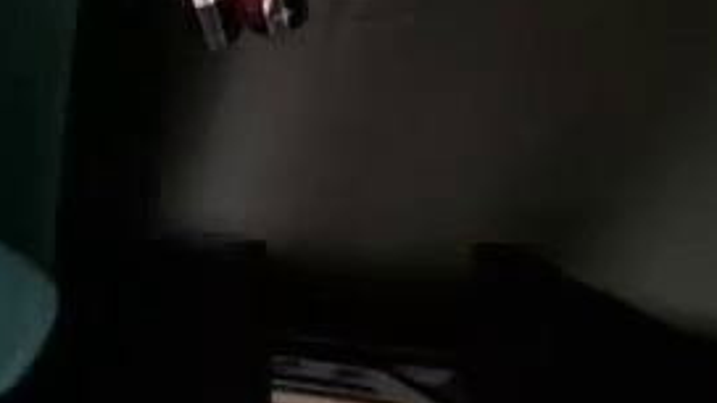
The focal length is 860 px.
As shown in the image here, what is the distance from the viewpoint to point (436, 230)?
222 millimetres

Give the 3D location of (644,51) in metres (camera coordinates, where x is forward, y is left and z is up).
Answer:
(0.148, -0.049, 0.026)

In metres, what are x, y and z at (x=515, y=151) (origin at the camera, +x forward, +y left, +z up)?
(0.182, -0.033, 0.011)

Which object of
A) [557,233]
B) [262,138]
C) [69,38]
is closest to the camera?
[69,38]

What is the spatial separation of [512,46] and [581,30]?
0.012 metres

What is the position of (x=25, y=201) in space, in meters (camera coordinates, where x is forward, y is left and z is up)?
(0.093, 0.037, 0.000)

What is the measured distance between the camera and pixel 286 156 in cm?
19.1

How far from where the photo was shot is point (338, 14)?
0.143 metres

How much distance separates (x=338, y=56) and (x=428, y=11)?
0.020 m

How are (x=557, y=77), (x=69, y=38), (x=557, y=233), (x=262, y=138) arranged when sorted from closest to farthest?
(x=69, y=38)
(x=557, y=77)
(x=262, y=138)
(x=557, y=233)

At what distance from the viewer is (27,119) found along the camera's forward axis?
0.096 m

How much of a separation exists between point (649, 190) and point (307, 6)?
9.6cm

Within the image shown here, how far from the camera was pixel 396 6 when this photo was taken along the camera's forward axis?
0.140 m

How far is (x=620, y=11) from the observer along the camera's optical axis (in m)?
0.139

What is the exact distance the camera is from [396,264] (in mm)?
244

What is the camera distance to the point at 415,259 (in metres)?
0.241

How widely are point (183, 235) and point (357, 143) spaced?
0.075m

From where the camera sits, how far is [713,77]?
154 millimetres

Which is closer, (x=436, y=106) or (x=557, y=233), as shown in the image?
(x=436, y=106)

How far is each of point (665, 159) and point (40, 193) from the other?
132mm

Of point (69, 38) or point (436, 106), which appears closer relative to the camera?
point (69, 38)
